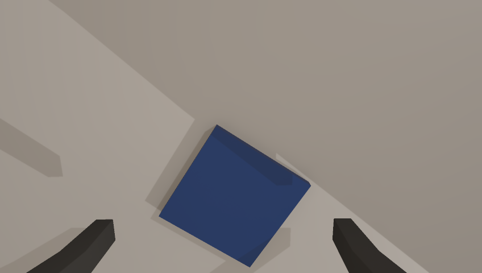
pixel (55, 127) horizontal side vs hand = left
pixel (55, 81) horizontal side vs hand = left
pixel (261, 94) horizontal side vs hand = right
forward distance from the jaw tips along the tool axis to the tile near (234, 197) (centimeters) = 1.4
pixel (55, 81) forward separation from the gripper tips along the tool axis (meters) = 0.017
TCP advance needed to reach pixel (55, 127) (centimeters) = 1.7
